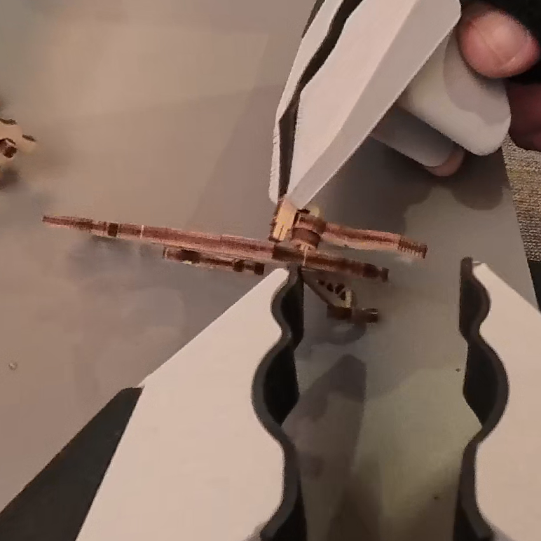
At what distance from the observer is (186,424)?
0.287 feet

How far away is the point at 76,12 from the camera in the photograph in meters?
0.237

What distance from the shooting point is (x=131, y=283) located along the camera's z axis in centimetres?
18.2

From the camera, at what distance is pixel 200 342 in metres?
0.107

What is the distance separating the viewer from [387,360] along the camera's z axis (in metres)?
0.175

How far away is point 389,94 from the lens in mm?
142

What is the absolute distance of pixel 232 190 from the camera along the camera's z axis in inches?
8.00
